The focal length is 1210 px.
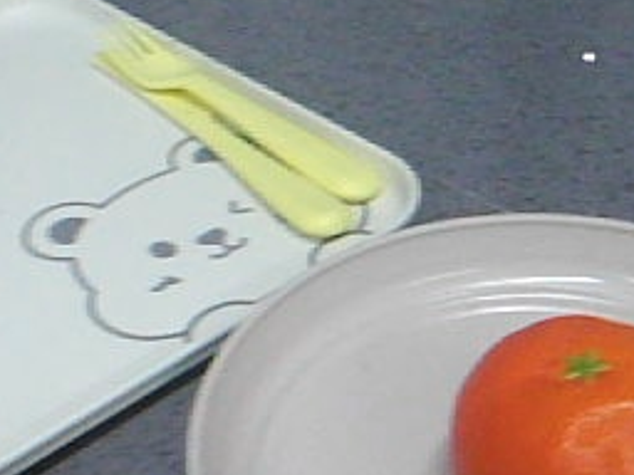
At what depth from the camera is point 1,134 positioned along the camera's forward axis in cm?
49.3

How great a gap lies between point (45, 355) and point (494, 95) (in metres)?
0.225

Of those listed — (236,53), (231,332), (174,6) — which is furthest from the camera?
(174,6)

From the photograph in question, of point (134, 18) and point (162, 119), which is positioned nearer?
point (162, 119)

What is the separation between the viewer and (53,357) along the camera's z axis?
0.382 m

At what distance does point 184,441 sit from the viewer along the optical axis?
0.356m

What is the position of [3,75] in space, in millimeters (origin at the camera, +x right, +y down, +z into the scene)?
(-138, -71, 531)

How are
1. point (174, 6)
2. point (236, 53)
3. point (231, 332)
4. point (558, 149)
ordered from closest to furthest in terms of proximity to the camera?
point (231, 332)
point (558, 149)
point (236, 53)
point (174, 6)

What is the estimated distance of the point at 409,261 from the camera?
15.15 inches

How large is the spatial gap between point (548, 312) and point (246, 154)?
13.9cm

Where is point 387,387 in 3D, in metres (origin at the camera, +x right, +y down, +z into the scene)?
(0.021, 0.045, 0.362)

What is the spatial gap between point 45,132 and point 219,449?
0.698ft

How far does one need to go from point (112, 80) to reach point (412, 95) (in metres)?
0.128

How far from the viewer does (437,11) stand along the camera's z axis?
0.573m

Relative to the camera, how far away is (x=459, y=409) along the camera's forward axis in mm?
304

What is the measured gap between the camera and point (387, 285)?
0.382 meters

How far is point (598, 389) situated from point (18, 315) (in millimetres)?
201

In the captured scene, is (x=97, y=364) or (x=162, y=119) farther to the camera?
(x=162, y=119)

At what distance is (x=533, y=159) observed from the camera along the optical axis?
47.0cm

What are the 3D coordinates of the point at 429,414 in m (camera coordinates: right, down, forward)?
(0.033, 0.052, 0.354)

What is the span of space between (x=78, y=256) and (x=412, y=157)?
0.447 ft

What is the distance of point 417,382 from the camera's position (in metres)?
0.364
